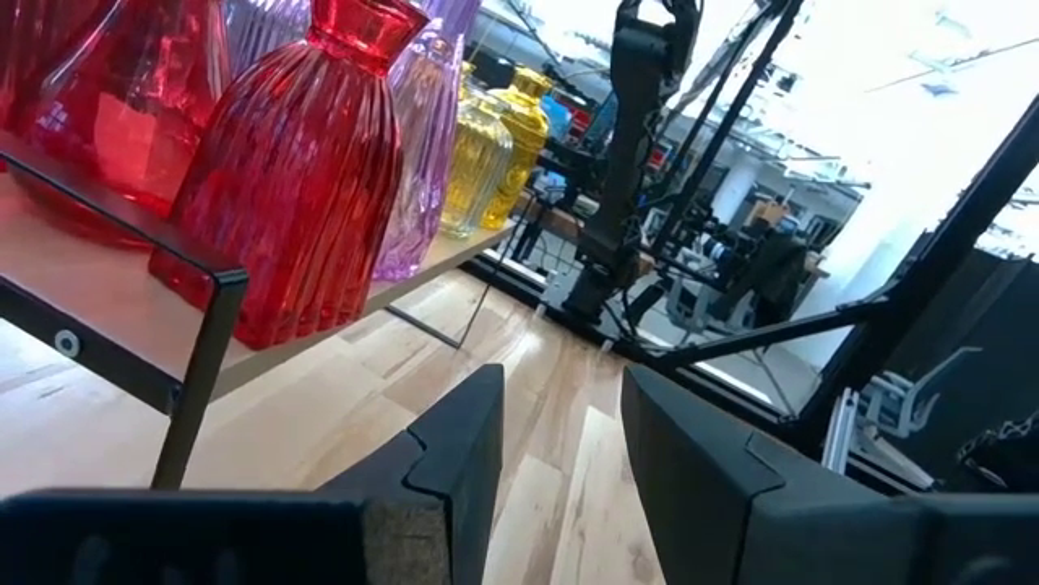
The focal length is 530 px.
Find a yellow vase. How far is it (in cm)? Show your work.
Location: (525, 119)
Endpoints: (512, 207), (522, 69)
Apparent size = √((522 − 512)² + (207 − 69)²) = 138 px
Real size ≈ 10.6 cm
Depth = focal length × real size ÷ apparent size = 530 × 10.6 ÷ 138 = 40.7 cm
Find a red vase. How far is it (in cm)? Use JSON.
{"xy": [286, 194], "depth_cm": 15.5}
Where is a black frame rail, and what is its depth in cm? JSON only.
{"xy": [179, 397], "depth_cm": 13.5}
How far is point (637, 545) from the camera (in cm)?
39.5
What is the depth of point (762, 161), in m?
4.439
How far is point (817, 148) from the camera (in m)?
4.270
